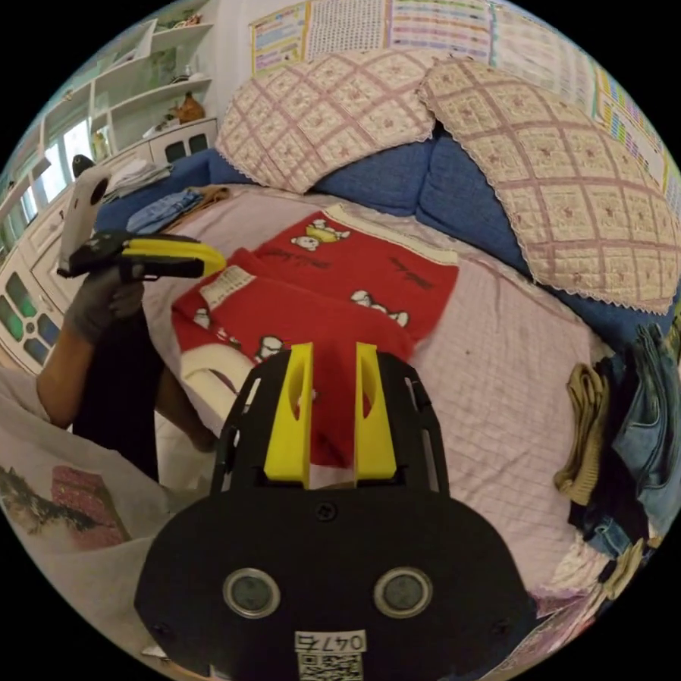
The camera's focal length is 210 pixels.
depth reading for the spot at pixel (251, 268):
30 cm.
the spot at pixel (454, 267) observed depth:
33 cm.
the spot at pixel (454, 267) to the spot at pixel (181, 414) straight line:
69 cm.
